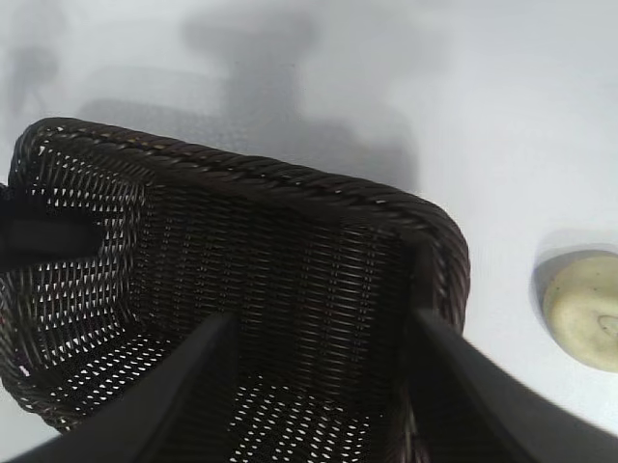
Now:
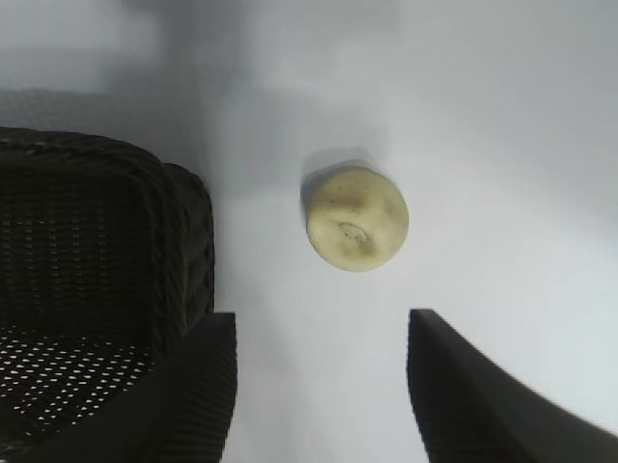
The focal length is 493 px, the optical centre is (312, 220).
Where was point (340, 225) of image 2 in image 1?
[600, 317]
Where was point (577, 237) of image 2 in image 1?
out of view
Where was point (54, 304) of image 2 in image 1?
[237, 341]
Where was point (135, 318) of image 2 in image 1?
[320, 372]
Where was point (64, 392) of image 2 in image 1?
[248, 439]
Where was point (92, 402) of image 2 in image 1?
[279, 458]
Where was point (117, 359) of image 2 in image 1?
[297, 413]
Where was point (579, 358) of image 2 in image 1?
out of view
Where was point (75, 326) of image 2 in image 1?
[254, 368]
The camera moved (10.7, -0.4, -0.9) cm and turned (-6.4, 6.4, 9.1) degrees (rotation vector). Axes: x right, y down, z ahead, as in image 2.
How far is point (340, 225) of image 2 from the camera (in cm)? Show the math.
Match in image 1: (600, 317)
Lens distortion: small
Corrected for the turn = (600, 317) rotated by (6.4, -6.4, -9.1) degrees = (535, 218)
Parallax in x = 535 − 340 = 195 px
Pixels from centre = 535 − 312 = 223 px
Depth = (focal length × move right − pixels from centre × move ahead) ÷ parallax = (493 × 10.7 − 223 × (-0.9)) ÷ 195 = (5275.1 − (-200.7)) ÷ 195 = 5475.8 ÷ 195 = 28.1 cm
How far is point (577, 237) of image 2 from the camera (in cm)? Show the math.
Match in image 1: out of view, so can't triangulate
Depth ≈ 29.3 cm
